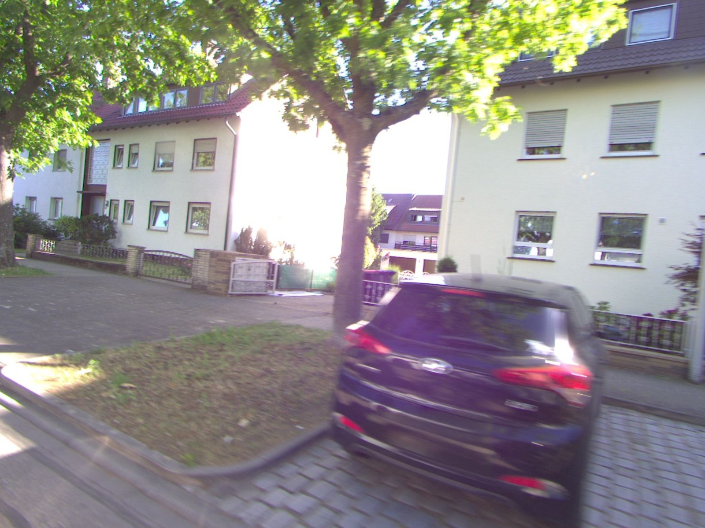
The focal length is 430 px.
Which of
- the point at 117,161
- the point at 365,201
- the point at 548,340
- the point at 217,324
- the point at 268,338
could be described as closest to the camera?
the point at 548,340

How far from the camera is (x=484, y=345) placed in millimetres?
2578

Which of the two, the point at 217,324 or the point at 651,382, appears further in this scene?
the point at 217,324

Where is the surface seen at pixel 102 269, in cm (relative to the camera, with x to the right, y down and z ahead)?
(-856, 19, 1496)

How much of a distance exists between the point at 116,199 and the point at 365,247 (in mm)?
21588

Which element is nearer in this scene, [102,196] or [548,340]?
[548,340]

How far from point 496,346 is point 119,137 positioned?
25521 millimetres

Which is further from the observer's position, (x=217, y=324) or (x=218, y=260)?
(x=218, y=260)

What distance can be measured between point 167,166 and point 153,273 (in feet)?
28.4

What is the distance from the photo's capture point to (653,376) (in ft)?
21.3

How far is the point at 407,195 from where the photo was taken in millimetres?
64810

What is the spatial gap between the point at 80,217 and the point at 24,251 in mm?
4809

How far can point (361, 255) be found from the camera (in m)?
5.94

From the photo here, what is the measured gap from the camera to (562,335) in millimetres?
2565

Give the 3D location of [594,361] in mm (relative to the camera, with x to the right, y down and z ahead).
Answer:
(1650, 642, 2937)

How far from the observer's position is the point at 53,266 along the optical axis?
15085mm

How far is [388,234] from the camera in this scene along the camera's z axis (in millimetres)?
60480

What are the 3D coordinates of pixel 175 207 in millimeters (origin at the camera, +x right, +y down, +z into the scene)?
(-8388, -2560, 20752)

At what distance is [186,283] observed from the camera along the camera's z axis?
541 inches

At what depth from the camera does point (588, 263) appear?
11.6 m

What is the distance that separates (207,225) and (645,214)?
16.9m

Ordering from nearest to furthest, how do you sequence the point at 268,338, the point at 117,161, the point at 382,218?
1. the point at 268,338
2. the point at 117,161
3. the point at 382,218

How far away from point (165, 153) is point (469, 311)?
2176cm
